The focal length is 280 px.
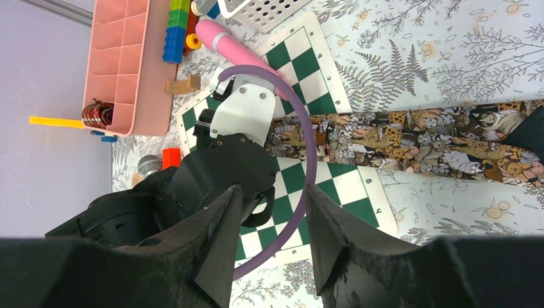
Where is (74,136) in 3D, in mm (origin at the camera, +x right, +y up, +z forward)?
(-535, 56, 735)

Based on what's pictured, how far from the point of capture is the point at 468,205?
283 mm

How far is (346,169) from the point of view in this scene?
35.8 cm

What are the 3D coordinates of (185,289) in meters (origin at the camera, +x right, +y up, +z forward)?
(-0.020, -0.030, 0.063)

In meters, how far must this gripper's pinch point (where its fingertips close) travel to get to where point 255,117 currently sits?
0.133

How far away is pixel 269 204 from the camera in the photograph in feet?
0.754

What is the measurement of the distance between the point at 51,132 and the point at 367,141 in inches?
30.28

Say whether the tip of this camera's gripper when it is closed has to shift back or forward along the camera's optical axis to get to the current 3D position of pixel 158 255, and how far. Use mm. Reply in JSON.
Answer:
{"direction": "back", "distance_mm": 93}

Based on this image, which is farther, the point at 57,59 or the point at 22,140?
the point at 57,59

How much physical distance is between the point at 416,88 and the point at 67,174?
2.684 feet

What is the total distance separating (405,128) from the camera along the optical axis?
1.029 feet

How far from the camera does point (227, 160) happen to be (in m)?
0.201

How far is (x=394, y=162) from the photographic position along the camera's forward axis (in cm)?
32.0

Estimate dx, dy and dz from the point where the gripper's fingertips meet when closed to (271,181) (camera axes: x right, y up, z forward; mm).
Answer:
(-1, 0, 60)

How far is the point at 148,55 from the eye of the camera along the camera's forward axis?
510 millimetres

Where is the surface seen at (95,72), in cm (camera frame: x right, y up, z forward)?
(-41.6, 19.6, 63.8)

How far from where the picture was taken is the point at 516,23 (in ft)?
0.879

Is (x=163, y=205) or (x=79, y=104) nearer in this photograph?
(x=163, y=205)

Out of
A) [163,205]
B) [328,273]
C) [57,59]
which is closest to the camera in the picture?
[328,273]

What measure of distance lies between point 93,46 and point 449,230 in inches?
29.90

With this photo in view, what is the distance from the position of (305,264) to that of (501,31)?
351mm

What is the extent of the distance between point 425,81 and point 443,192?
126 mm

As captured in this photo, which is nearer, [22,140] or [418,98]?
[418,98]

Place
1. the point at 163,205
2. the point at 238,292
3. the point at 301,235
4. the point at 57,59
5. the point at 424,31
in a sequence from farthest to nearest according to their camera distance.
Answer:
the point at 57,59
the point at 238,292
the point at 301,235
the point at 424,31
the point at 163,205

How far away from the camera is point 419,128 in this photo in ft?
1.002

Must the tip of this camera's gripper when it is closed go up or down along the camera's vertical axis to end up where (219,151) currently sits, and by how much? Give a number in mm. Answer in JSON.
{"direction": "up", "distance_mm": 23}

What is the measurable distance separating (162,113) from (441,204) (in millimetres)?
505
